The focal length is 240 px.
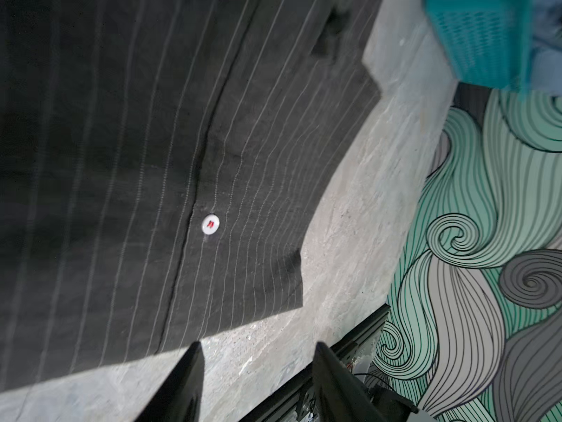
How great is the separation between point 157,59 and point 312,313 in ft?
1.111

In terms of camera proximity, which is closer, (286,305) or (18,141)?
(18,141)

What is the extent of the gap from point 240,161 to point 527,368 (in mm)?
764

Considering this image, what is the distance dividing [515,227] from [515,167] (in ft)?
0.389

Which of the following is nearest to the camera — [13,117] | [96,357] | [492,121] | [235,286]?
[13,117]

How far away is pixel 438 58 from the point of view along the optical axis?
41.9 cm

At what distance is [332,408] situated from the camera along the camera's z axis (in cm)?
7.4

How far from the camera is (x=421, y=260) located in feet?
2.198

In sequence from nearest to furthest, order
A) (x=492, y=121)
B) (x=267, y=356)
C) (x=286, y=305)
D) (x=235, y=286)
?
1. (x=235, y=286)
2. (x=286, y=305)
3. (x=267, y=356)
4. (x=492, y=121)

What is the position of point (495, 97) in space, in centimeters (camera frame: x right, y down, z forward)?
(46.5, -23.1, 57.0)

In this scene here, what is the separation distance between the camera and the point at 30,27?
0.072 metres

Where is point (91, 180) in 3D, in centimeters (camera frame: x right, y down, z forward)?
(-8.4, -1.2, 9.7)

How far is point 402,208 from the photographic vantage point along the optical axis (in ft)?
1.716

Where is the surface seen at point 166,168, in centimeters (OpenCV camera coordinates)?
(-6.1, -2.1, 12.0)

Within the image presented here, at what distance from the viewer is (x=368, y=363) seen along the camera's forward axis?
702 millimetres

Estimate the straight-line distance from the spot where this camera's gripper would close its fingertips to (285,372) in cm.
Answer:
30.1

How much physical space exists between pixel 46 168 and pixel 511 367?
2.764 ft

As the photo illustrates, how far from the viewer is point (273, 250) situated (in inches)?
8.59

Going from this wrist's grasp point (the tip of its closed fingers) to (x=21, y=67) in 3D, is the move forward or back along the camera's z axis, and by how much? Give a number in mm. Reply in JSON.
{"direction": "back", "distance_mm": 20}

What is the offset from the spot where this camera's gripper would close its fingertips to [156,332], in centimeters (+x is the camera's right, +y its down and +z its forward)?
(-6.8, 1.8, 4.6)

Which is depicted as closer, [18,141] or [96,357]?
[18,141]

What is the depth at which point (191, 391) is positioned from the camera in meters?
0.071

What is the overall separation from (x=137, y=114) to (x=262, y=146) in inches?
3.20

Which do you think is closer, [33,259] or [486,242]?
[33,259]

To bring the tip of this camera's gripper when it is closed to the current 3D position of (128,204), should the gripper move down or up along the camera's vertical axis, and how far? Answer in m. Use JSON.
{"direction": "up", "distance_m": 0.056}

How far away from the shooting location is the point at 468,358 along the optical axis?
0.614 m

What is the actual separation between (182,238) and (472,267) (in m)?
0.703
